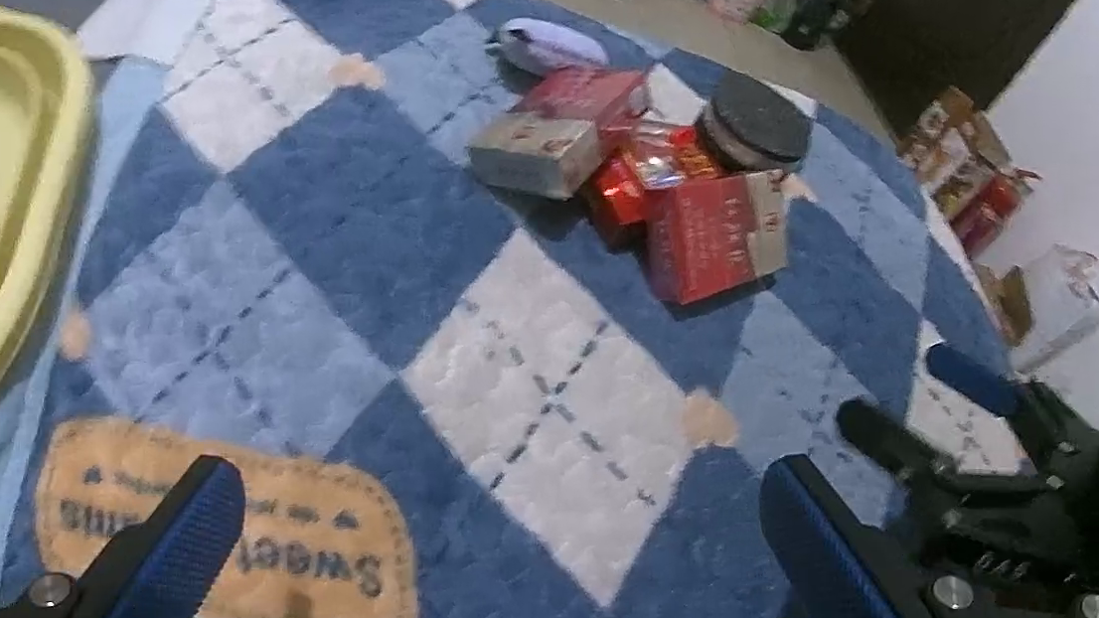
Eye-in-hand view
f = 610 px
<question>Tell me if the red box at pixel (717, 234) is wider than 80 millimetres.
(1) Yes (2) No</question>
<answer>2</answer>
